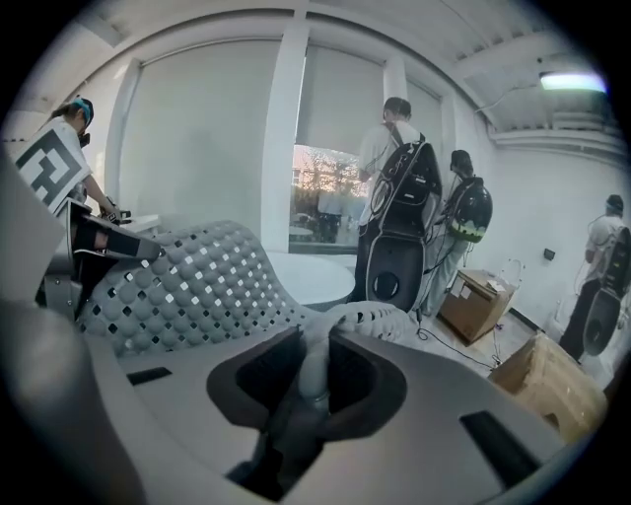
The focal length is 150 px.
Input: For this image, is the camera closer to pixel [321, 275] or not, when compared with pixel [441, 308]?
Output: Yes
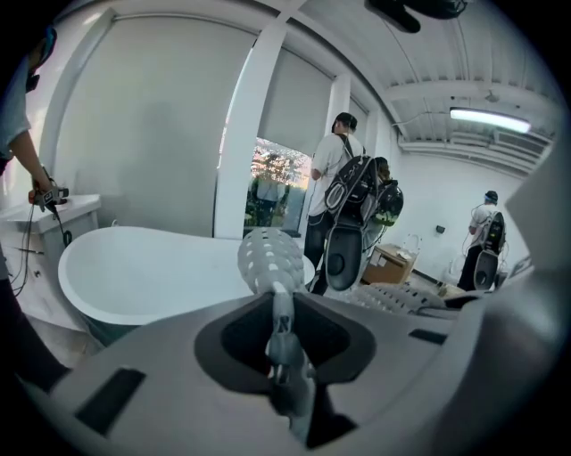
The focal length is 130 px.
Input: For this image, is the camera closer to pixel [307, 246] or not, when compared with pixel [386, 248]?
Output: Yes
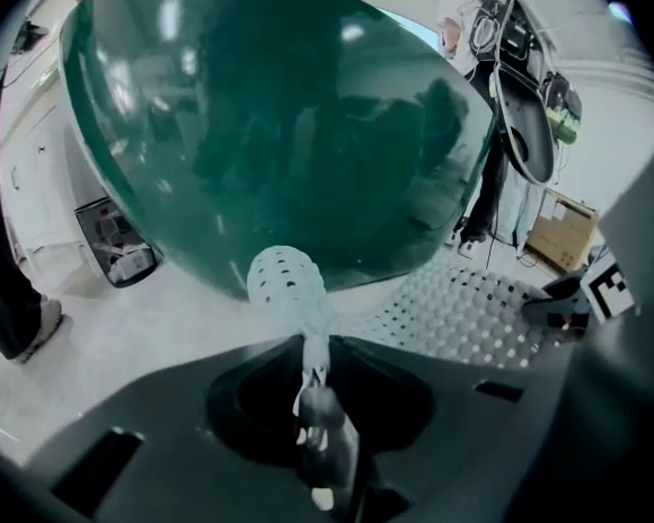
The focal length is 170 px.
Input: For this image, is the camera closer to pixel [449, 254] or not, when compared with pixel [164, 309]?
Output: No
